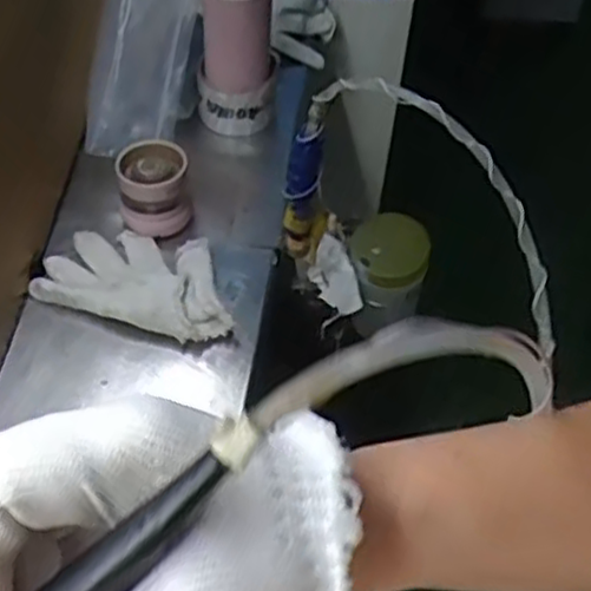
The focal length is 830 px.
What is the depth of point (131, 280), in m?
0.730
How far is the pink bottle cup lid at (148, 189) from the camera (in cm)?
78.0
